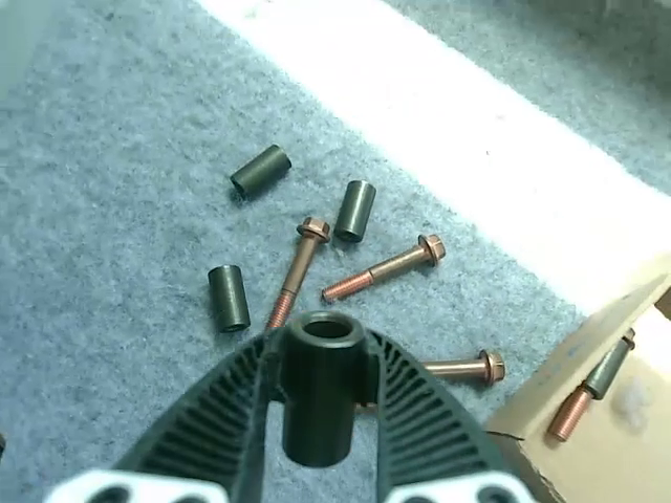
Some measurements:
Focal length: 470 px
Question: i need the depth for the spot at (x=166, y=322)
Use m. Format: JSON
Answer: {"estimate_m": 0.260}

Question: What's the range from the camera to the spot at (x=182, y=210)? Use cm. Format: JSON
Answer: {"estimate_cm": 28.2}

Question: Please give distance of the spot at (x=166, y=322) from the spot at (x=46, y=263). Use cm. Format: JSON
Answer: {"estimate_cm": 7.6}

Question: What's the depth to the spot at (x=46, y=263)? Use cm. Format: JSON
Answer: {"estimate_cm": 26.5}

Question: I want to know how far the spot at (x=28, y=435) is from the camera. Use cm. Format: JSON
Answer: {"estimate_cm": 23.6}

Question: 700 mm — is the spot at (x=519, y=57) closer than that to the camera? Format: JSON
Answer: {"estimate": true}

